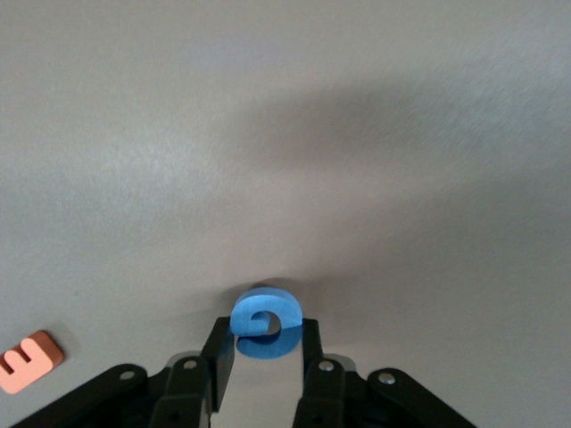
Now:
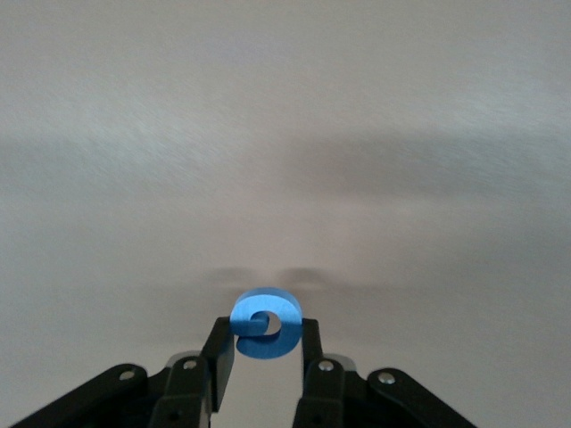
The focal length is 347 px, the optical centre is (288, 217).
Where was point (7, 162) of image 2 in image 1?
[168, 206]
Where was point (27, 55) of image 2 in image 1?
[177, 77]
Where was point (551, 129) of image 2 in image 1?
out of view
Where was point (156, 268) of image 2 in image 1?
[356, 292]
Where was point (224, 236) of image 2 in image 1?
[433, 239]
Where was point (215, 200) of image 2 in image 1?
[418, 199]
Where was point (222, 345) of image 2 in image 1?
on the gripper
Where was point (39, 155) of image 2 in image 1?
[204, 190]
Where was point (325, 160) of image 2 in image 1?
[545, 125]
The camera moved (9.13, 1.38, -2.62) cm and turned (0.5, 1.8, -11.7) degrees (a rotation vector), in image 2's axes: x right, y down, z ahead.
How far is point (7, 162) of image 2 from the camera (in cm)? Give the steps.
Same point in image 1: (168, 206)
Lens distortion: small
Corrected for the turn = (168, 206) rotated by (-0.5, -1.8, 11.7) degrees = (160, 183)
Shift in x = 160 - 7 = 153 px
Pixels from centre = 160 - 288 = -128 px
Depth = (focal length * move right - pixels from centre * move ahead) / shift = (347 * 9.13 - (-128) * (-2.62)) / 153 = (3168.11 - 335.36) / 153 = 2832.75 / 153 = 18.5 cm
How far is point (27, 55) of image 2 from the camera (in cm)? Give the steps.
Same point in image 1: (177, 77)
Lens distortion: small
Corrected for the turn = (177, 77) rotated by (-0.5, -1.8, 11.7) degrees = (196, 58)
Shift in x = 196 - 27 = 169 px
Pixels from centre = 196 - 288 = -92 px
Depth = (focal length * move right - pixels from centre * move ahead) / shift = (347 * 9.13 - (-92) * (-2.62)) / 169 = (3168.11 - 241.04) / 169 = 2927.07 / 169 = 17.3 cm
